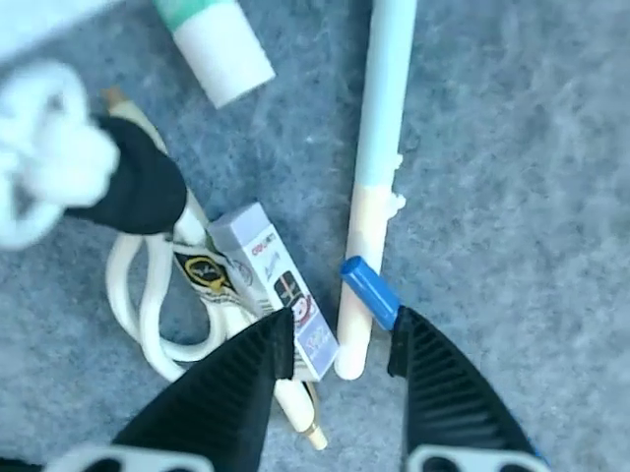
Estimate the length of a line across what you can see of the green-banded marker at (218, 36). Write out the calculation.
True span ≈ 1.9 cm
Edges: (183, 56), (247, 21)
Apparent span = √((247 − 183)² + (56 − 21)²) = 73 px
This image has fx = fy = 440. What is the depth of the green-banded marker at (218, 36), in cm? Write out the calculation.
Depth = focal length × true span / apparent span = 440 × 1.9 / 73 = 11.5 cm
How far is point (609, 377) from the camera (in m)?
0.17
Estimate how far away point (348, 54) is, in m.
0.13
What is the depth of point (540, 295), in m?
0.16
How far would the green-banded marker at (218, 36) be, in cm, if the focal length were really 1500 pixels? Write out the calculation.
Depth = focal length × true span / apparent span = 1500 × 1.9 / 73 = 39.0 cm
